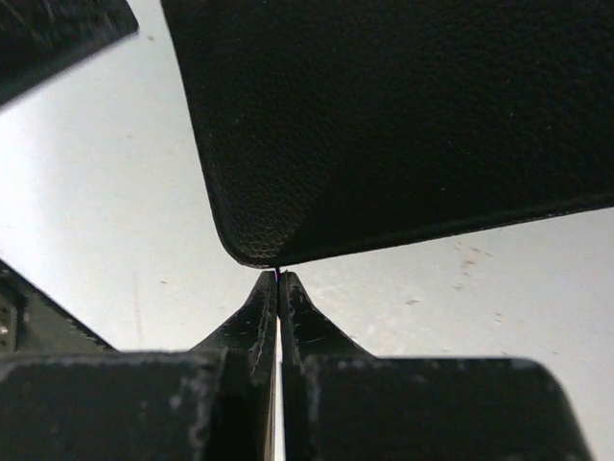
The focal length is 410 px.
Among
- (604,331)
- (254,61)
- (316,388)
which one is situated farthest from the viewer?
(604,331)

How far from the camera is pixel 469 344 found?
16.9 centimetres

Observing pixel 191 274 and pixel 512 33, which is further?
pixel 191 274

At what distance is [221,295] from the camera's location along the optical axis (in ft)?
0.688

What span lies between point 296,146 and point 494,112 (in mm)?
54

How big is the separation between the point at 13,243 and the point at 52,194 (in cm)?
6.6

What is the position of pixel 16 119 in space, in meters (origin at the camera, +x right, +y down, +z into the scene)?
(-0.159, -0.061, 0.215)

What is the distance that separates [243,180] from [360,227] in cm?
4.0

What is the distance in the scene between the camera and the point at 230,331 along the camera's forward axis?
0.088 meters

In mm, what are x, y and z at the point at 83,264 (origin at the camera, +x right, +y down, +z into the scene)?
(-137, 21, 243)

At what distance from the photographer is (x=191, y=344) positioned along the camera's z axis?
235 mm

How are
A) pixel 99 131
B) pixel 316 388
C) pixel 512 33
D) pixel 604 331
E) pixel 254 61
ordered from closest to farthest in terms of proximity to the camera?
pixel 316 388 → pixel 512 33 → pixel 254 61 → pixel 604 331 → pixel 99 131

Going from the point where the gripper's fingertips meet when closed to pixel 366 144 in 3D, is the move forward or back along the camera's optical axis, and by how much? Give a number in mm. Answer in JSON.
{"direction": "back", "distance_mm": 30}

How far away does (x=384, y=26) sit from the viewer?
0.113 metres

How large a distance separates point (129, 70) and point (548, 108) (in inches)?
6.32

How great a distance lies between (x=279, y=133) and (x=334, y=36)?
1.23 inches

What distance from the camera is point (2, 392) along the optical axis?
3.1 centimetres

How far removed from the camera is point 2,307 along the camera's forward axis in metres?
0.284

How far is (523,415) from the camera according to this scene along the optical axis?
3.2 centimetres

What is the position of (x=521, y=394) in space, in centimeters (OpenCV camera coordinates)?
(1.7, 1.3, 3.3)

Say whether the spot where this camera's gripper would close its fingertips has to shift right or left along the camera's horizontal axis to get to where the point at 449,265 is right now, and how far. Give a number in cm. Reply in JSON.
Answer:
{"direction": "right", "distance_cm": 6.3}

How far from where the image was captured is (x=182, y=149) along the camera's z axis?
7.20 inches

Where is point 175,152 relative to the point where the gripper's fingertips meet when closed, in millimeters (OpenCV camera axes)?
(-51, -53, 36)

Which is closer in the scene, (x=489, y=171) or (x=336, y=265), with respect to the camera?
(x=489, y=171)

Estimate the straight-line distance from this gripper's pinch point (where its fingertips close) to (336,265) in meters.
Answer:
0.036

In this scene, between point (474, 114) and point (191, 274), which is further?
point (191, 274)

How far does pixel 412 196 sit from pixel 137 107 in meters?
0.133
